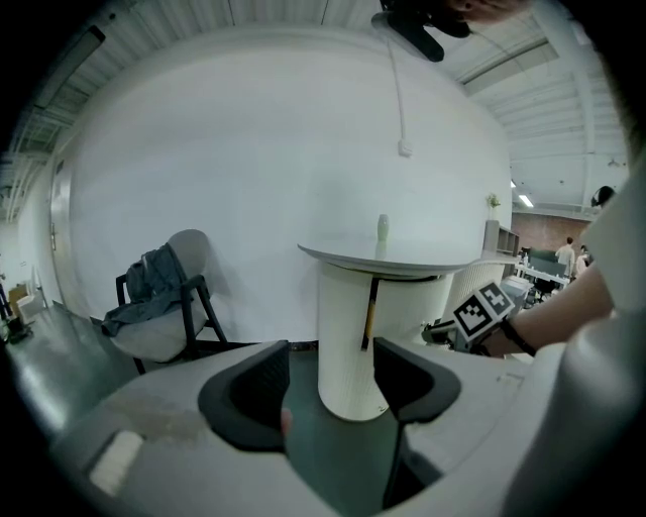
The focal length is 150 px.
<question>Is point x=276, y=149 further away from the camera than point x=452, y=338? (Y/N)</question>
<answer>Y</answer>
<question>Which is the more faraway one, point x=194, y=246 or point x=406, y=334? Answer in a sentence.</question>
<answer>Point x=194, y=246 lies farther out.</answer>
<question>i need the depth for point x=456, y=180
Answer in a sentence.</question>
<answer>I'd estimate 33.8 in.</answer>
